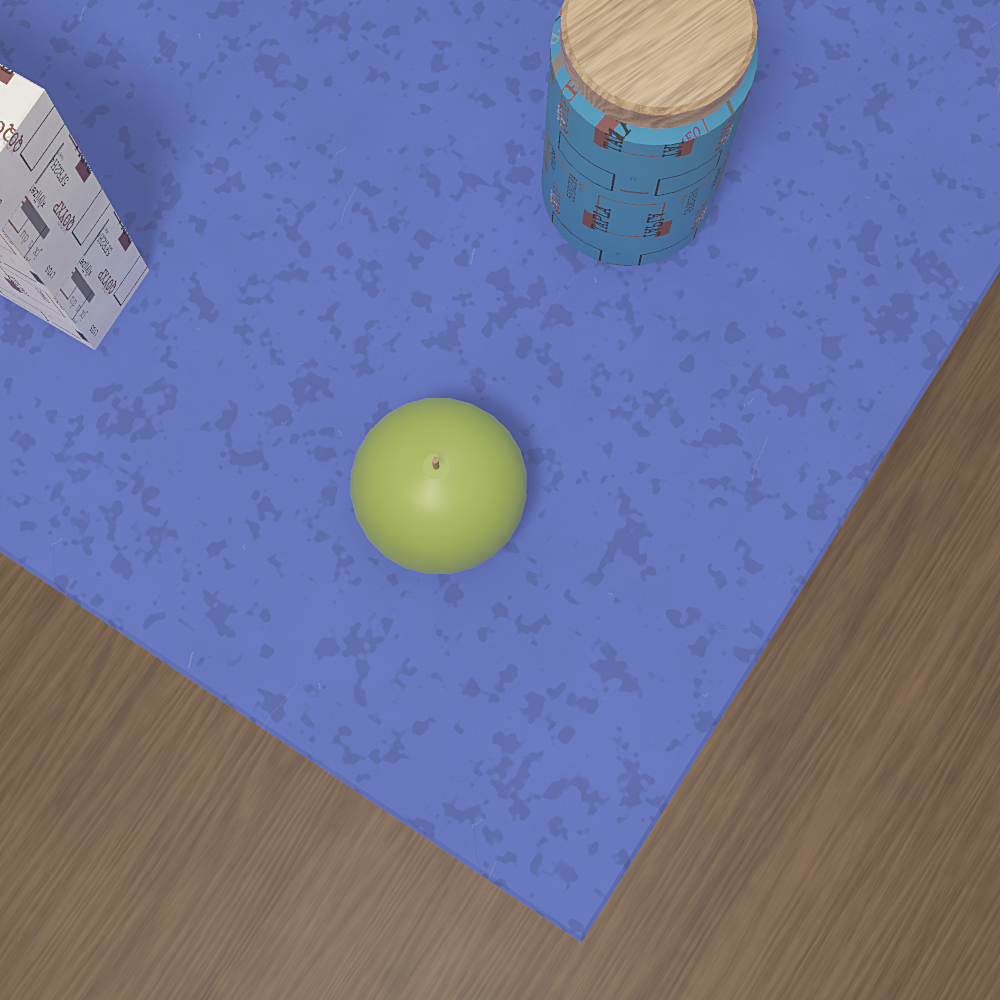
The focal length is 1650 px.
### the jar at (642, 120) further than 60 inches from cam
No.

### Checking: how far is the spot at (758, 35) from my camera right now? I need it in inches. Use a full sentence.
The spot at (758, 35) is at a depth of 29.2 inches.

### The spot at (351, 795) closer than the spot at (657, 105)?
No.

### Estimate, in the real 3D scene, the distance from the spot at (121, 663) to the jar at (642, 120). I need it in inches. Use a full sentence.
The segment joining the spot at (121, 663) and the jar at (642, 120) has a length of 43.8 inches.

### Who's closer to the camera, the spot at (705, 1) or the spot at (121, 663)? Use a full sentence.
In the comparison between the spot at (705, 1) and the spot at (121, 663), the closer to the camera is the spot at (705, 1).

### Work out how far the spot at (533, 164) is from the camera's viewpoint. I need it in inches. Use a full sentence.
The spot at (533, 164) has a depth from the camera of 28.7 inches.

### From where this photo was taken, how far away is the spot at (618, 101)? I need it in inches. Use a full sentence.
The estimated depth of the spot at (618, 101) from the camera is 22.7 inches.

